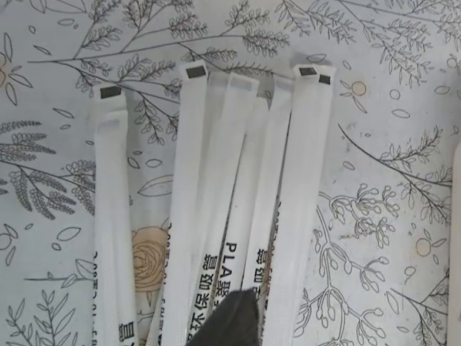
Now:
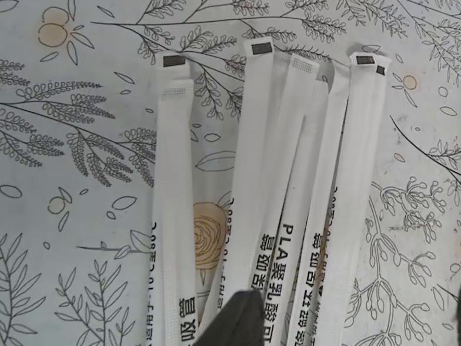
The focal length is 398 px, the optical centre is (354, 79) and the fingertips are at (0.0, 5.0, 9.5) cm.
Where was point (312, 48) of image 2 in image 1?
[254, 64]
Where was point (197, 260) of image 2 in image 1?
[138, 285]
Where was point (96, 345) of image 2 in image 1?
out of view
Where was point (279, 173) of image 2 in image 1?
[219, 193]
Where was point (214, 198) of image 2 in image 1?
[158, 222]
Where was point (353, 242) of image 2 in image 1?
[299, 254]
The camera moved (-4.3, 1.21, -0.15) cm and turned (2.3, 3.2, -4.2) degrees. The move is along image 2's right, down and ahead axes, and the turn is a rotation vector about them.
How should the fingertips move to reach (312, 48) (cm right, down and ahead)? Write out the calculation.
Match in image 1: (254, 64)
Lens distortion: small
With the camera's turn undone = (254, 64) rotated by (-2.3, -3.2, 4.2) degrees = (231, 72)
Parallax in x = 231 - 312 = -81 px
Pixels from centre = 231 - 354 = -123 px
Depth = (focal length · move right - pixels from centre · move ahead) / parallax = (398 · (-4.3) - (-123) · (-0.15)) / (-81) = (-1711.4 - 18.45) / (-81) = -1729.85 / (-81) = 21.4 cm
Right of the camera ≈ -2.3 cm
Down from the camera ≈ -1.5 cm
Offset = (right, down, depth) - fingertips = (-2.3, -1.5, 21.4) - (0.0, 5.0, 9.5) = (-2.3, -6.5, 11.9) cm
Between the fingers? no
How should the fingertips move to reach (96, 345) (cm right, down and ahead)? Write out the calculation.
Match in image 1: out of view, so can't triangulate
Depth by eye ≈ 15.0 cm
Right of the camera ≈ -9.8 cm
Down from the camera ≈ 9.4 cm
Offset = (right, down, depth) - fingertips = (-9.8, 9.4, 15.0) - (0.0, 5.0, 9.5) = (-9.8, 4.4, 5.5) cm
Between the fingers? no
